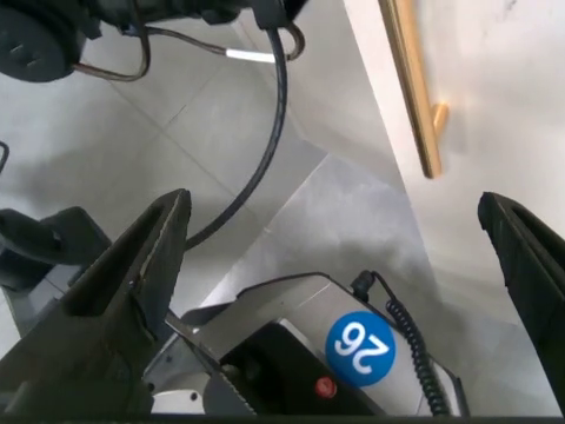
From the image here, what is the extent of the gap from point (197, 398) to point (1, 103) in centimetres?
44.0

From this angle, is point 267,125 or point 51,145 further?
point 267,125

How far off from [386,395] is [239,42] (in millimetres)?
587

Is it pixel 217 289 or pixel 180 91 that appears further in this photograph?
pixel 217 289

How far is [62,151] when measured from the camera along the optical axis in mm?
582

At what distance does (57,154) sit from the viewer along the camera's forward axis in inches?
22.86

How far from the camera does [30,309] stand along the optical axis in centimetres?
46.6

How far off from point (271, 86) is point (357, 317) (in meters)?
0.454

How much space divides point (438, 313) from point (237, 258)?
18.76 inches

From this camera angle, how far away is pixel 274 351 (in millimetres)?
577

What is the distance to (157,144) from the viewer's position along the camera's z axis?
66.3 cm

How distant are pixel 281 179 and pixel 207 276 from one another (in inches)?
11.22

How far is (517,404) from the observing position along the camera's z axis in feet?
1.945

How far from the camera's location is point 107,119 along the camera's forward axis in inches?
23.46

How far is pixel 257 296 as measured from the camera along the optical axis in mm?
633

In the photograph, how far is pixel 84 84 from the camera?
55.1cm

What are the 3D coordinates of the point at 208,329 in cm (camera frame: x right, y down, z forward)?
(-12.1, 19.4, 64.4)

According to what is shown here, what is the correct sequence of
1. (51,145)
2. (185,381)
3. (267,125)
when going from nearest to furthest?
1. (185,381)
2. (51,145)
3. (267,125)

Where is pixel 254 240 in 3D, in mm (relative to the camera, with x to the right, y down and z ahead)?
(-66, 71, 948)

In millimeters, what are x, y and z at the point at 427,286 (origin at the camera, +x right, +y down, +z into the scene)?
(282, 145, 726)

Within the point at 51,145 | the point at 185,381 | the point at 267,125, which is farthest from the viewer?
the point at 267,125

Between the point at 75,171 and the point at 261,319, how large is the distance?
1.202ft

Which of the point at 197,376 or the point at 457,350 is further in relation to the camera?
the point at 457,350
